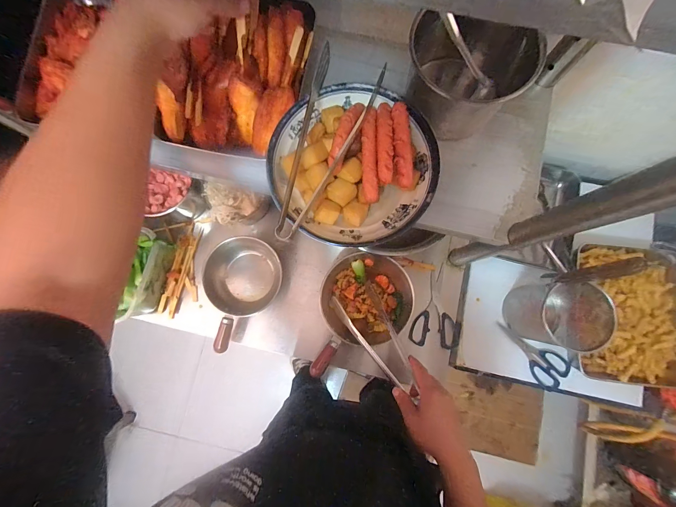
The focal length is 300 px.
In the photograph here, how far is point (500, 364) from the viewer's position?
0.705 m

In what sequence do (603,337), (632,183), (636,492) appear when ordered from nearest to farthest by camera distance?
(632,183)
(603,337)
(636,492)

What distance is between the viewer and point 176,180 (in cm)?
61.8

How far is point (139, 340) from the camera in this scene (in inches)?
50.60

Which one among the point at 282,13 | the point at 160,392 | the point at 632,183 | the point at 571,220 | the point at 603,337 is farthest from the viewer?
the point at 160,392

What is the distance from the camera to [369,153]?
37.1cm

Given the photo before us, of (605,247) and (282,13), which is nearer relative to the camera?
(282,13)

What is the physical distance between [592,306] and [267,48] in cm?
77.7

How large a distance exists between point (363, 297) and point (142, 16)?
537 mm

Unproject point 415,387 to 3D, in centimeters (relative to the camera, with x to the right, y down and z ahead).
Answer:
(12.5, 21.6, 48.5)

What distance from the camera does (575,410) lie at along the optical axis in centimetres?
127.0

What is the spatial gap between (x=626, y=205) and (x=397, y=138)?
231mm

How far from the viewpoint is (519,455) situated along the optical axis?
1.358 m

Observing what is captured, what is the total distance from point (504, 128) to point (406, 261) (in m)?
0.317

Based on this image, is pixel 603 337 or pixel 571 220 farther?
pixel 603 337

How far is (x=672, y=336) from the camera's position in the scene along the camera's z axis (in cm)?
65.6

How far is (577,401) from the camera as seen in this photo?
126.0 centimetres

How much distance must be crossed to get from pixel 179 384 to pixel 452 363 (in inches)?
48.46

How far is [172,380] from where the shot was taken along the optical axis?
1360mm

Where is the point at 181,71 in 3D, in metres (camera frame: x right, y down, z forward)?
(-0.204, -0.237, 0.392)

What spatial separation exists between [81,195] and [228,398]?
1.393 meters

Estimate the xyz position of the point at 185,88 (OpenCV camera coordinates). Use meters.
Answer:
(-0.201, -0.218, 0.398)

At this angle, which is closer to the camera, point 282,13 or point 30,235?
point 30,235
